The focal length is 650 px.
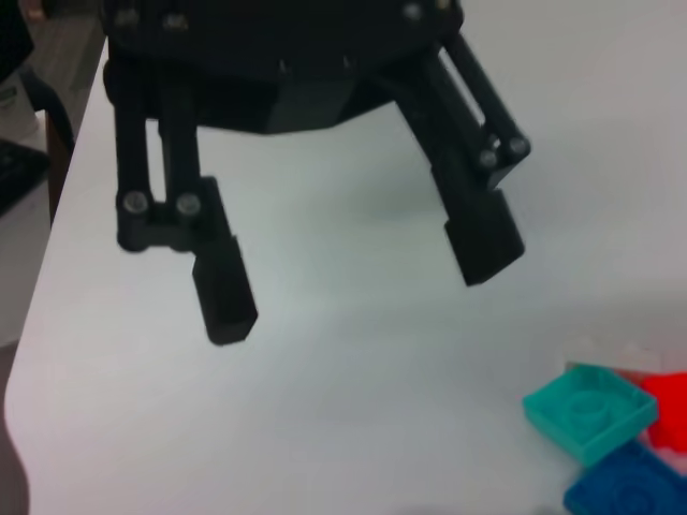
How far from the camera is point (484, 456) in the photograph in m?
0.234

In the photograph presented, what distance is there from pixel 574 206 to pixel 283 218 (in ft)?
0.459

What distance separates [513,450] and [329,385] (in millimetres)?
75

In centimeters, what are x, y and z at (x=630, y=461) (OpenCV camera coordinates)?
(9.1, 6.6, 21.4)

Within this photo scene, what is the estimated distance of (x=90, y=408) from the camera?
27.3 centimetres

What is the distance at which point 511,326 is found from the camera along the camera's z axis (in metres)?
0.266

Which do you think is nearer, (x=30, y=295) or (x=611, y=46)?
(x=611, y=46)

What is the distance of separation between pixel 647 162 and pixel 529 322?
0.110 m

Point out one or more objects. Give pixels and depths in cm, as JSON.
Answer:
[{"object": "teal block", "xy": [589, 408], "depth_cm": 22.3}]

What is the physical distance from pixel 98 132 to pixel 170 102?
0.955 ft

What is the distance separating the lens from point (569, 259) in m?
0.284

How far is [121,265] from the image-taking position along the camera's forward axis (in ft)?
1.063

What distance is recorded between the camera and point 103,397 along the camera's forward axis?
276 mm

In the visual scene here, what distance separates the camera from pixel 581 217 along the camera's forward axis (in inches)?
11.74

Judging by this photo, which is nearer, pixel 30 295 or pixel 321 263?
pixel 321 263

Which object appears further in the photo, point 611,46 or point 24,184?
point 24,184

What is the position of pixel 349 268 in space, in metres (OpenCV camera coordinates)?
(0.000, 0.004, 0.300)

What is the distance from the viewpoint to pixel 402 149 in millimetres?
348
